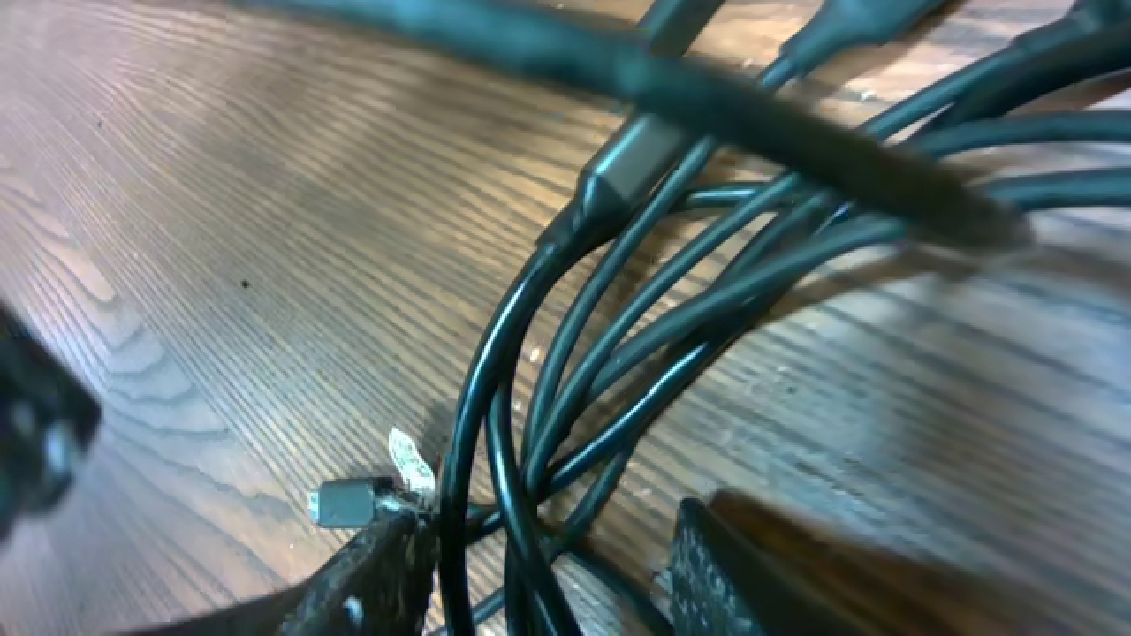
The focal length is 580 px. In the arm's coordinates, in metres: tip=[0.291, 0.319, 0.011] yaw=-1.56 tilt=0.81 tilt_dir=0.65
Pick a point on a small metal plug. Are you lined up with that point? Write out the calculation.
Small metal plug: pixel (347, 504)
Spot straight below the gripper: (619, 509)
Offset right in the picture ~ -0.077 m
Offset up in the picture ~ -0.004 m
Picture right, in the arm's axes = (cos(yaw), sin(yaw)) = (cos(-1.56), sin(-1.56)) = (0.011, -1.000)
Picture up, in the arm's axes = (-sin(yaw), cos(yaw)) = (1.000, 0.011)
Move = offset right * picture right + offset up * picture up = -0.077 * (0.011, -1.000) + (-0.004) * (1.000, 0.011) = (-0.005, 0.077) m
Goal = tip + move = (0.291, 0.319) + (-0.005, 0.077) = (0.286, 0.396) m
Distance to move = sqrt((-0.005)**2 + 0.077**2) = 0.077 m
Lined up (within 0.02 m)? 0.077 >= 0.02, so no
